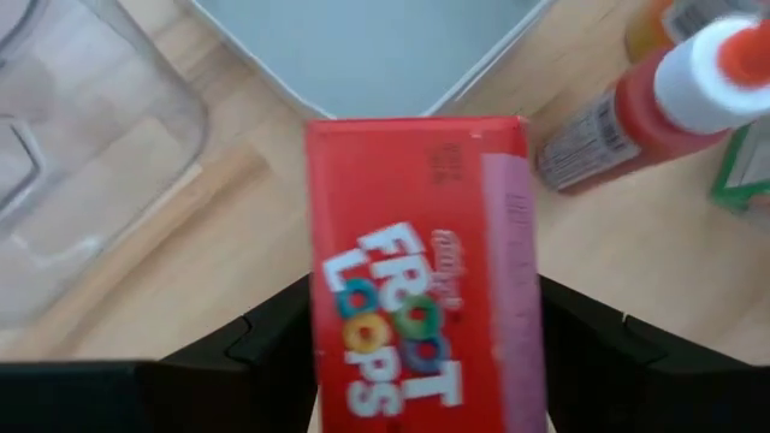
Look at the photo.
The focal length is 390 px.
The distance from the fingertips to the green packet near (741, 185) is 17.2 cm.
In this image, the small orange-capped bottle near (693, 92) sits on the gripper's right.
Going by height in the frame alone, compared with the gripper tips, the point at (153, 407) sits lower.
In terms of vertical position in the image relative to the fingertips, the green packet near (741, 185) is further up.
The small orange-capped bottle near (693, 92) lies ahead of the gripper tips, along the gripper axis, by 1.2 cm.
